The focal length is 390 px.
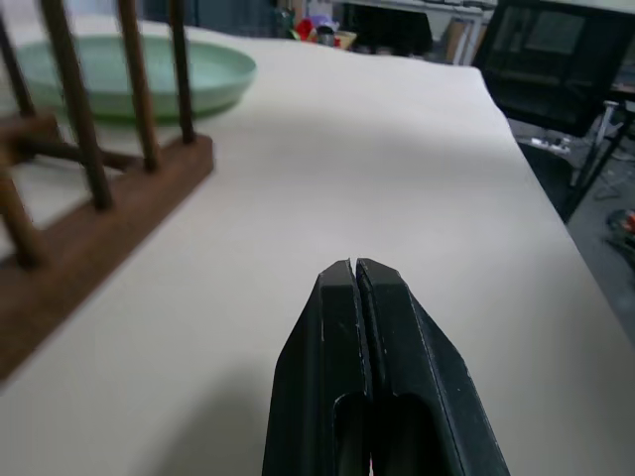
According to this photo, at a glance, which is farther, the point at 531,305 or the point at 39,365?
the point at 531,305

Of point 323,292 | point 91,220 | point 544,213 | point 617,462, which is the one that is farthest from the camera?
point 544,213

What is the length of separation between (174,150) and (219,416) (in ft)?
0.50

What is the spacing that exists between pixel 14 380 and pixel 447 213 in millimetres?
207

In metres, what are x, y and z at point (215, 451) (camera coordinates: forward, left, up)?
(0.104, 0.028, -0.057)

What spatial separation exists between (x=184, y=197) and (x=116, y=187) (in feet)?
0.11

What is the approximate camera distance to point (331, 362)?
0.06m

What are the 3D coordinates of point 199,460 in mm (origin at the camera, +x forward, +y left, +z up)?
(102, 31, -59)

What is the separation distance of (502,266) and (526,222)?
5.6 cm

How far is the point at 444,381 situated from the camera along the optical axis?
62mm

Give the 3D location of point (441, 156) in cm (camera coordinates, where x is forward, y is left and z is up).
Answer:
(29.6, -9.3, 6.3)

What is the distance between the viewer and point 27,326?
0.12m

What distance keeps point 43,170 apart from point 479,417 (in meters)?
0.25

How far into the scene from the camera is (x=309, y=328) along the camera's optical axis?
7.1 cm

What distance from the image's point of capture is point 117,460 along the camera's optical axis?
10.0 centimetres

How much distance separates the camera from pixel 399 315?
7.2cm

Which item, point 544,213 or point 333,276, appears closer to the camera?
point 333,276

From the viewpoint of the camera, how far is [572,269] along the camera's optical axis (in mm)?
196

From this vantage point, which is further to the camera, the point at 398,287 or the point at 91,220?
the point at 91,220

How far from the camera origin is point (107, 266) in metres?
0.15

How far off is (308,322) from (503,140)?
13.16 inches

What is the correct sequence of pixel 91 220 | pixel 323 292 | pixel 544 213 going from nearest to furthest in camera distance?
1. pixel 323 292
2. pixel 91 220
3. pixel 544 213

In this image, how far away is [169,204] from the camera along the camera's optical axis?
0.19m
